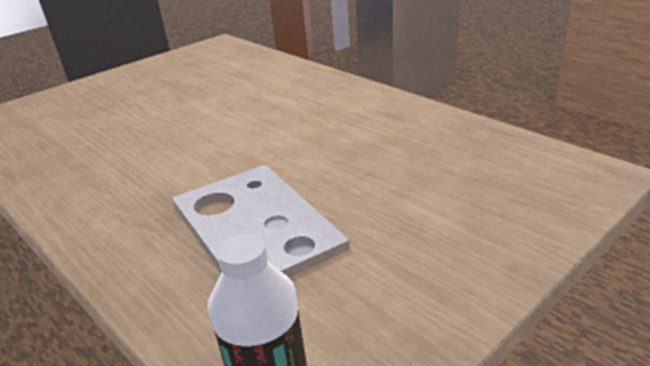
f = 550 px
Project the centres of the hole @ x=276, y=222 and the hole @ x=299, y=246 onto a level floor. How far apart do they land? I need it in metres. 0.050
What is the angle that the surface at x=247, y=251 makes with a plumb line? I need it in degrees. 89
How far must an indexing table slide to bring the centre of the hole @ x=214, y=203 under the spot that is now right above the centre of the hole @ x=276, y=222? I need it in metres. 0.086
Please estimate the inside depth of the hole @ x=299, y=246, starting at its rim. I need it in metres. 0.010
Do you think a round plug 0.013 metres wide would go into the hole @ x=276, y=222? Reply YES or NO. YES
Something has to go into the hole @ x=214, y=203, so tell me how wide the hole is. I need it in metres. 0.046
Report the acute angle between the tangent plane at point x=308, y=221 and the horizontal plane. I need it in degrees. 0
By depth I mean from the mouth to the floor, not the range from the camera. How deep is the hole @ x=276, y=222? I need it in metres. 0.005
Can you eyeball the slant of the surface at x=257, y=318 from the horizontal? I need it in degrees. 60
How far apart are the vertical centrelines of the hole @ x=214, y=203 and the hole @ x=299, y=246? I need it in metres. 0.133
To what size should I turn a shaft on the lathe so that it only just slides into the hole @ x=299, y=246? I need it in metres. 0.032
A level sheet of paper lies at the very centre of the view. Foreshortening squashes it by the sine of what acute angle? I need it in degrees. 32
